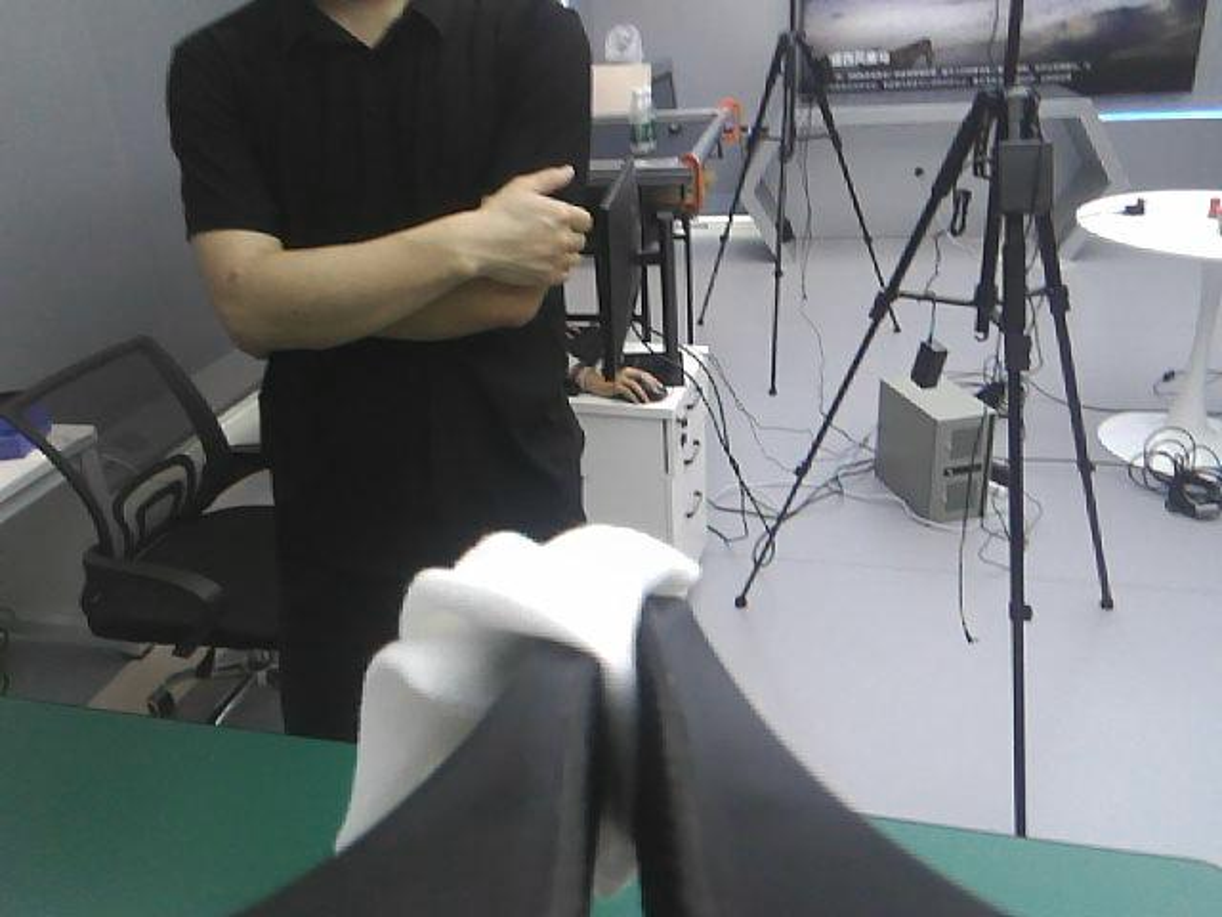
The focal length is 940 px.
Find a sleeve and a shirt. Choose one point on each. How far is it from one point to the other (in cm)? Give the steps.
Sleeve: at (226, 195), depth ≈ 95.5 cm
Shirt: at (316, 138), depth ≈ 96.0 cm
Gap in the image plane ≈ 10.6 cm
Depth gap = 96.0 − 95.5 = 0.5 cm
Total distance = √(gap in the image plane² + depth gap²) = √(10.6² + 0.5²) = 10.6 cm
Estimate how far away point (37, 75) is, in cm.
275.9
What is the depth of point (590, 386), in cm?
223.9
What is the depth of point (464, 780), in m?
0.077
